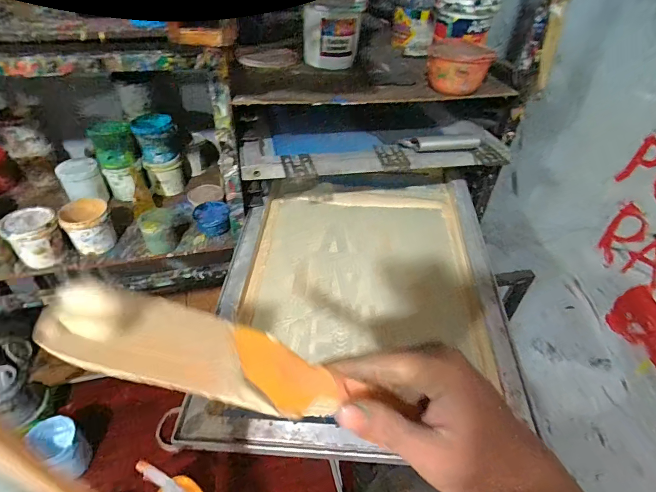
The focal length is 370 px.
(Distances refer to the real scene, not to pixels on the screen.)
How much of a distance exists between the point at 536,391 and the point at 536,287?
0.351m

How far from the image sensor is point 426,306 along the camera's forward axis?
0.632m

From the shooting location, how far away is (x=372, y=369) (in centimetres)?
21.9

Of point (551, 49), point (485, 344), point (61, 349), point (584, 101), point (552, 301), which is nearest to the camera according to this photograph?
point (61, 349)

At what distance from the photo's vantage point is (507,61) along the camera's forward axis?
700 millimetres

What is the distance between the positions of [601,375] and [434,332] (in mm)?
666

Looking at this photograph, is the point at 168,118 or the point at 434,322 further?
the point at 168,118

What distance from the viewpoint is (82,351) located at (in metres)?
0.134

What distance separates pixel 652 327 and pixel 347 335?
0.703 m

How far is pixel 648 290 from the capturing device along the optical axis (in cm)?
80.3

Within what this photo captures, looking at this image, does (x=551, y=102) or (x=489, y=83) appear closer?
(x=489, y=83)

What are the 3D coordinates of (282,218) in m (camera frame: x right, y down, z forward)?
(-0.096, -0.059, 0.789)

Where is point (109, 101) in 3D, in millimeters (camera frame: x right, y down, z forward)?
(-705, -465, 1206)

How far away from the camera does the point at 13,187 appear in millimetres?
1302

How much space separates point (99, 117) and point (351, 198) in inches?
36.68

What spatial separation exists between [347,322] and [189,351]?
464 mm

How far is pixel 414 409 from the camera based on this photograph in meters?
0.229

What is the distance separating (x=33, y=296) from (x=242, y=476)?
2.333 ft

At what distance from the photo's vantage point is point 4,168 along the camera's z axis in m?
1.282

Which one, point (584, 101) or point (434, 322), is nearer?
point (434, 322)

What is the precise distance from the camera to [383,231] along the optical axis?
769mm

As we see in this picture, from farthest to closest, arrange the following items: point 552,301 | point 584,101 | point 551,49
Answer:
point 552,301
point 584,101
point 551,49

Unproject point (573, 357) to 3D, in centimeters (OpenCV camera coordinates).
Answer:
(67.1, 30.6, 102.1)
